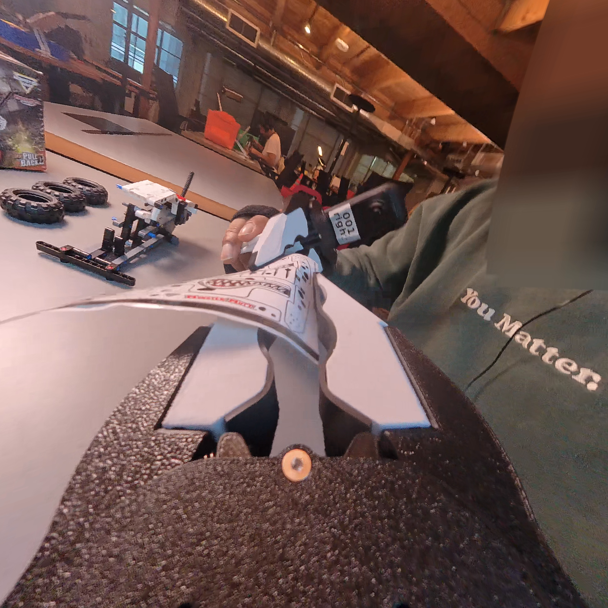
How far off is pixel 148,394 from whoever took this picture? Roughly 0.07 m.
How far is pixel 465,101 from me, looking through this camera? It's about 3.58 m away.
What's the length of the vector from pixel 465,101 to pixel 110,89? It comes to 4.71 m.
If I'm looking through this camera, how far away is pixel 462,28? About 3.02 m from the camera.
Is pixel 82,313 nearer to the camera than pixel 110,89, or the other way round? I'd say pixel 82,313.
Which of pixel 213,24 and pixel 550,391 is at the greater distance from the camera? Pixel 213,24 is farther.
